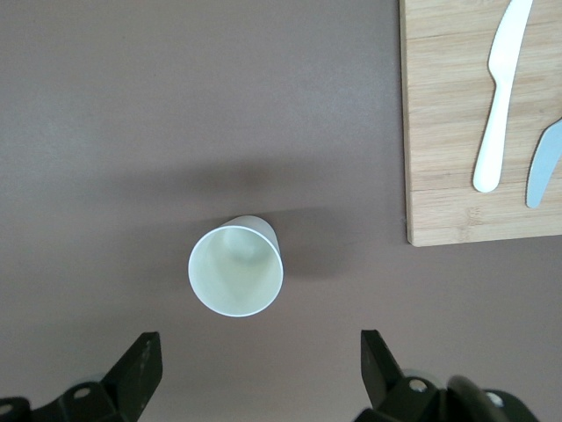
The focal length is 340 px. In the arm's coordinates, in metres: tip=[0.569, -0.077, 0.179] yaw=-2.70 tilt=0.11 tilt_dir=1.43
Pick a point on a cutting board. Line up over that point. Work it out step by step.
Cutting board: pixel (445, 34)
Where the gripper would land: (281, 234)
Gap right in the picture ≈ 0.143 m
Gap up in the picture ≈ 0.179 m
Picture right, in the arm's axes = (cos(yaw), sin(yaw)) = (cos(-2.70), sin(-2.70)) = (-0.904, -0.427)
Picture up, in the arm's axes = (-sin(yaw), cos(yaw)) = (0.427, -0.904)
Move = gap right × picture right + gap up × picture up = 0.143 × (-0.904, -0.427) + 0.179 × (0.427, -0.904) = (-0.053, -0.223) m
New position = tip + move = (0.569, -0.077) + (-0.053, -0.223) = (0.516, -0.300) m
Length of the move = √((-0.053)² + (-0.223)²) = 0.229 m
Lined up before the move (within 0.02 m)? 0.229 ≥ 0.02, so no
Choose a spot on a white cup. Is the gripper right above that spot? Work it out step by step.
White cup: pixel (234, 267)
Where the gripper would land: (281, 234)
Gap right in the picture ≈ -0.045 m
Gap up in the picture ≈ -0.030 m
Picture right, in the arm's axes = (cos(yaw), sin(yaw)) = (cos(-2.70), sin(-2.70)) = (-0.904, -0.427)
Picture up, in the arm's axes = (-sin(yaw), cos(yaw)) = (0.427, -0.904)
Move = gap right × picture right + gap up × picture up = -0.045 × (-0.904, -0.427) + (-0.030) × (0.427, -0.904) = (0.028, 0.046) m
New position = tip + move = (0.569, -0.077) + (0.028, 0.046) = (0.597, -0.031) m
Length of the move = √(0.028² + 0.046²) = 0.054 m
Lined up (within 0.02 m)? 0.054 ≥ 0.02, so no
